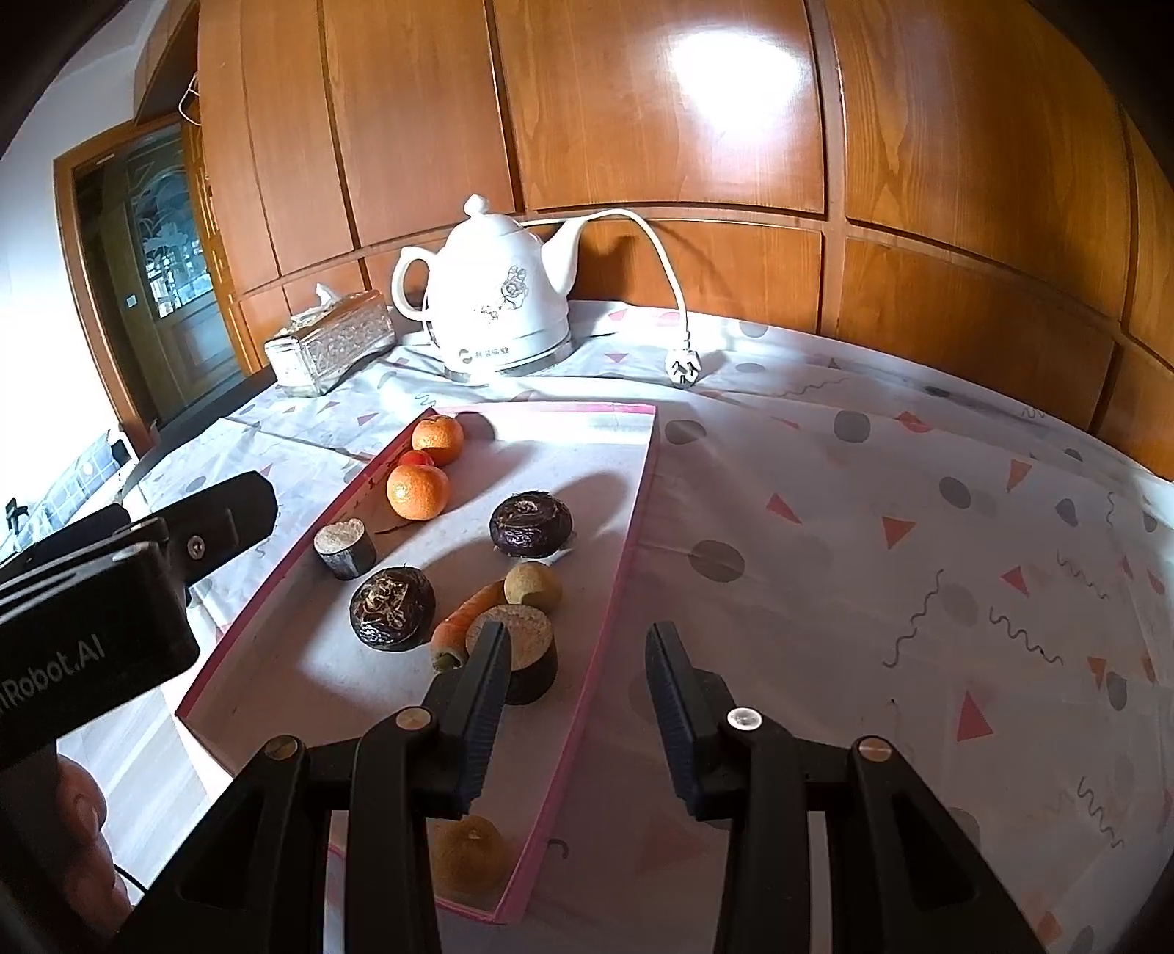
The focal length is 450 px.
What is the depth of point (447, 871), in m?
0.111
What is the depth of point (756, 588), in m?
0.214
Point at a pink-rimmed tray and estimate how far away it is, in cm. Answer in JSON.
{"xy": [632, 529], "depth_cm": 21.7}
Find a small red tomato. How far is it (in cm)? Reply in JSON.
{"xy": [415, 457], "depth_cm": 29.7}
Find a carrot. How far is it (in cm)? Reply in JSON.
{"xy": [470, 613], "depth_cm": 20.0}
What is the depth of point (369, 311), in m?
0.558
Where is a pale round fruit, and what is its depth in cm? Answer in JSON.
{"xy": [534, 585], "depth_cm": 20.2}
